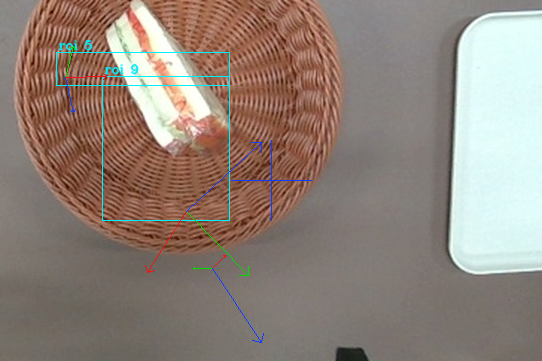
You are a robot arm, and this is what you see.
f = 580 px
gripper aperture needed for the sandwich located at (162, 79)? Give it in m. That'd be about 0.06 meters.
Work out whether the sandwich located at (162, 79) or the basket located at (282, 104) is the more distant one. The basket, it's more distant.
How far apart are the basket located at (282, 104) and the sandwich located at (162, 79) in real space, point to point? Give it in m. Just about 0.14 meters.
